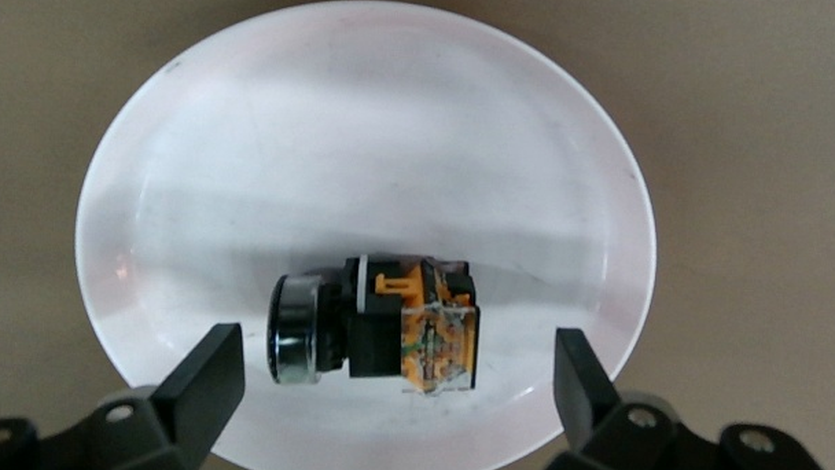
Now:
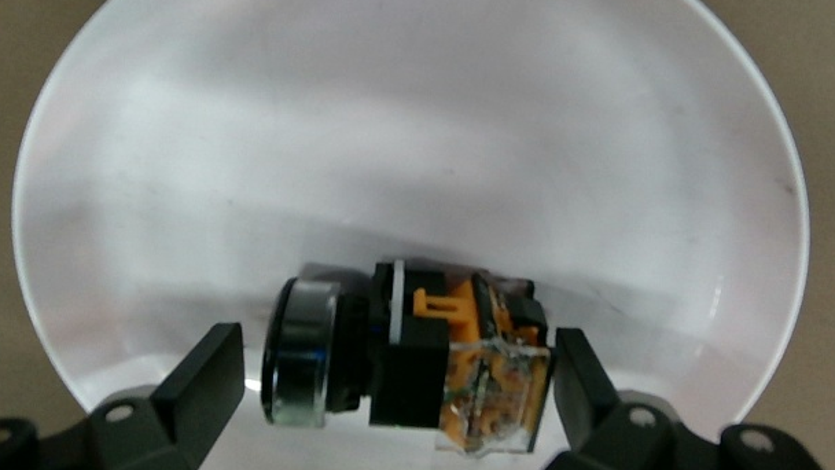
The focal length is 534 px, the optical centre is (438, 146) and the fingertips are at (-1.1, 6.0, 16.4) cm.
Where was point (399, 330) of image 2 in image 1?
[364, 303]
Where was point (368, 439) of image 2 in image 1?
[352, 388]
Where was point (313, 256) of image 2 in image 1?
[298, 255]
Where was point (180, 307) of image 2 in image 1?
[197, 298]
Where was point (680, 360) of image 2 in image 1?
[587, 312]
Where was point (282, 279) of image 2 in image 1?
[276, 274]
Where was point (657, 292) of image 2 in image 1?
[563, 262]
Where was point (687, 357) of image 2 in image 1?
[592, 309]
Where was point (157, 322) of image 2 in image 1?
[179, 309]
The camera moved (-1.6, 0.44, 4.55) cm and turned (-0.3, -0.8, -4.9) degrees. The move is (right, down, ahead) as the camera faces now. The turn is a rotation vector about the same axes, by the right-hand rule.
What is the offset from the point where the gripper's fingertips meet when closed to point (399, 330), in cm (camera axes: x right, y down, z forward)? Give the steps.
Match in image 1: (364, 303)
Lens distortion: small
Corrected for the turn = (364, 303) rotated by (0.3, 0.8, 4.9) degrees = (359, 293)
Parallax in x = 359 − 399 = -40 px
Pixels from centre = 359 − 438 = -79 px
Depth = (focal length × move right − pixels from centre × move ahead) ÷ parallax = (534 × (-1.6) − (-79) × 4.55) ÷ (-40) = (-854.4 − (-359.45)) ÷ (-40) = -494.95 ÷ (-40) = 12.4 cm
Right of the camera = (x − centre x) × depth ÷ focal length = (399 − 438) × 12.4 ÷ 534 = -0.9 cm
Down from the camera = (y − centre y) × depth ÷ focal length = (330 − 146) × 12.4 ÷ 534 = 4.3 cm
From the fingertips = (right, down, depth) − fingertips = (-0.9, 4.3, 12.4) − (-1.1, 6.0, 16.4) = (0.2, -1.7, -4.0) cm
Would the fingertips close on that exact spot? no
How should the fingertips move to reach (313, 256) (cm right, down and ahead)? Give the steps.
Match in image 1: (298, 255)
Lens distortion: small, but the point shifts too little to triangulate reliably
Depth by eye ≈ 14.4 cm
Right of the camera = (x − centre x) × depth ÷ focal length = (313 − 438) × 14.4 ÷ 534 = -3.4 cm
Down from the camera = (y − centre y) × depth ÷ focal length = (256 − 146) × 14.4 ÷ 534 = 3.0 cm
From the fingertips = (right, down, depth) − fingertips = (-3.4, 3.0, 14.4) − (-1.1, 6.0, 16.4) = (-2.3, -3.0, -2.0) cm
Would the fingertips close on that exact spot? no
